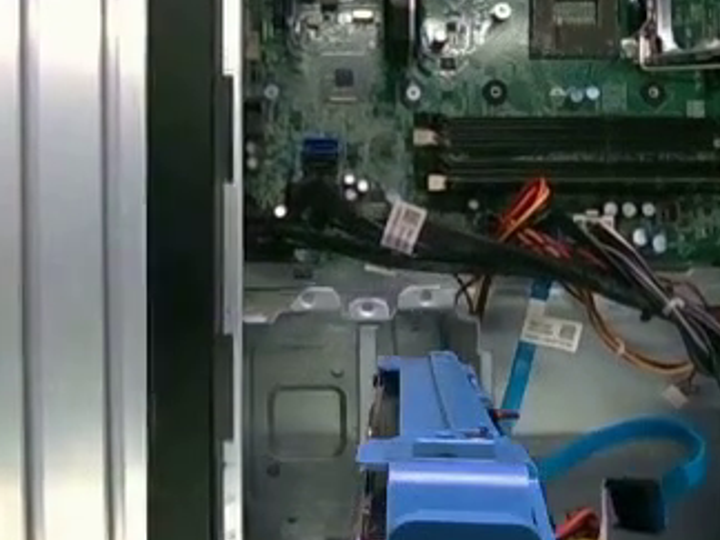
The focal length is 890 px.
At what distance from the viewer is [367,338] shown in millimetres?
278

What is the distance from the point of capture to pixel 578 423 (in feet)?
1.41

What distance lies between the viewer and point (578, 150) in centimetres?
40.4

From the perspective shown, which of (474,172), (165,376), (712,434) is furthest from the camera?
(712,434)

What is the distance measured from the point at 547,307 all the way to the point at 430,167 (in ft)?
0.27

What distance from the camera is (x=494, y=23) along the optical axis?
414 mm

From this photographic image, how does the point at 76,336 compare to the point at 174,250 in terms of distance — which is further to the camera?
the point at 76,336

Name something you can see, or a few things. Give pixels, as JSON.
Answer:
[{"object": "glossy blue data cable", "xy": [661, 430]}]

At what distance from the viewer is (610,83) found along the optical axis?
1.358ft

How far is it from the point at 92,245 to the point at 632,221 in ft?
0.85

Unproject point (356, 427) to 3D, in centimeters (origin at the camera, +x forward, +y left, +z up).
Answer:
(42.8, 0.1, -7.6)

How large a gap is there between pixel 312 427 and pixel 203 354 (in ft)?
0.59

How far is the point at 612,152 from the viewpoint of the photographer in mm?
405

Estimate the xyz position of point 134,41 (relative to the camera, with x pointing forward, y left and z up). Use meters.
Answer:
(0.434, 0.111, 0.112)

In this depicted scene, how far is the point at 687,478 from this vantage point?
0.823 ft

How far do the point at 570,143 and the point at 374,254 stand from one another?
11.7 centimetres

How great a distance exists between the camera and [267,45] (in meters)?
0.41

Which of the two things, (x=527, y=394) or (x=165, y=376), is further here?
(x=527, y=394)
